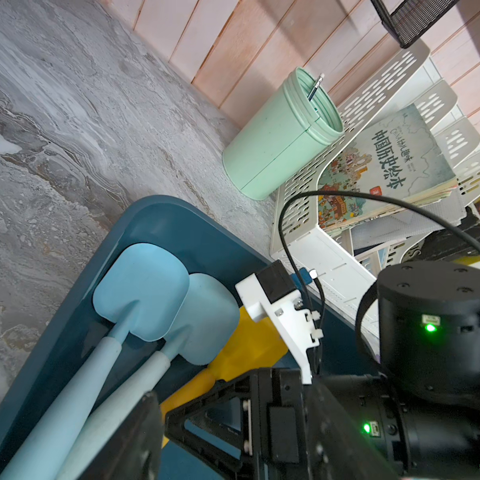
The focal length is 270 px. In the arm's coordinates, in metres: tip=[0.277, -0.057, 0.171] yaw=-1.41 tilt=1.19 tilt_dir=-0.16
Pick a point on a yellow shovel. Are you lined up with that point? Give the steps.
Yellow shovel: at (248, 355)
Going straight down, the gripper lands at: (111, 421)
Offset right in the picture ≈ 0.099 m
Offset up in the picture ≈ 0.050 m
Picture right, in the arm's axes = (cos(yaw), sin(yaw)) = (cos(-1.41), sin(-1.41)) = (0.160, -0.987)
Picture up, in the arm's axes = (-sin(yaw), cos(yaw)) = (0.987, 0.160)
Move = offset right · picture right + offset up · picture up = 0.099 · (0.160, -0.987) + 0.050 · (0.987, 0.160) = (0.065, -0.090) m
Goal = tip + move = (0.277, -0.057) + (0.065, -0.090) = (0.342, -0.147) m
Distance to move = √(0.065² + (-0.090)²) = 0.111 m
Lined up (within 0.02 m)? 0.111 ≥ 0.02, so no
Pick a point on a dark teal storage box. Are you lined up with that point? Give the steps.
Dark teal storage box: at (160, 221)
Going straight down, the gripper lands at: (111, 421)
Offset right in the picture ≈ -0.004 m
Offset up in the picture ≈ 0.142 m
Picture right, in the arm's axes = (cos(yaw), sin(yaw)) = (cos(-1.41), sin(-1.41)) = (0.160, -0.987)
Picture up, in the arm's axes = (-sin(yaw), cos(yaw)) = (0.987, 0.160)
Move = offset right · picture right + offset up · picture up = -0.004 · (0.160, -0.987) + 0.142 · (0.987, 0.160) = (0.140, 0.027) m
Goal = tip + move = (0.277, -0.057) + (0.140, 0.027) = (0.417, -0.030) m
Distance to move = √(0.140² + 0.027²) = 0.143 m
Lined up (within 0.02 m)? 0.143 ≥ 0.02, so no
